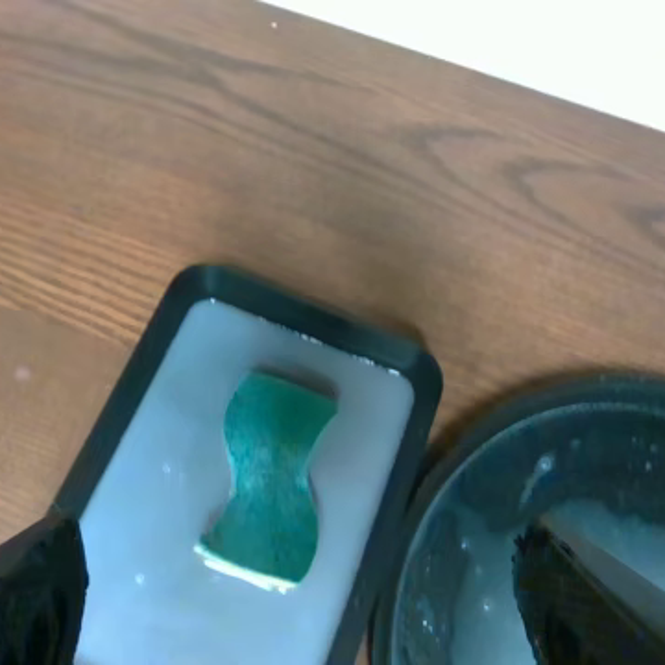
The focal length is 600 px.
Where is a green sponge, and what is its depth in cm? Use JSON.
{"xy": [257, 544], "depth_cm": 34.4}
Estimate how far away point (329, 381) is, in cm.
41.5
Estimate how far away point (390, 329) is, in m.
0.436
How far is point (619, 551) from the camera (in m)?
0.388
